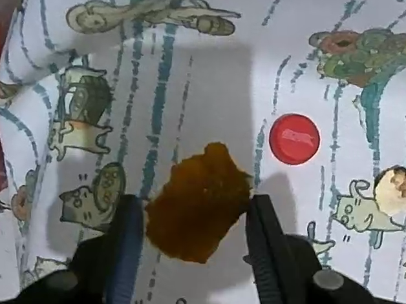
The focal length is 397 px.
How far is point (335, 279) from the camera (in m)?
0.08
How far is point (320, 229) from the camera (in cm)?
21.8
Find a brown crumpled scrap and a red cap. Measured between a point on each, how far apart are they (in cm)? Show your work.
Brown crumpled scrap: pixel (198, 202), depth ≈ 12.5 cm
Red cap: pixel (293, 137), depth ≈ 23.3 cm
Offset in the image plane ≈ 6.0 cm
Depth offset = 23.3 − 12.5 = 10.8 cm
Straight-line distance = √(offset in the image plane² + depth offset²) = √(6.0² + 10.8²) = 12.4 cm
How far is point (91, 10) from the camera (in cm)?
15.4
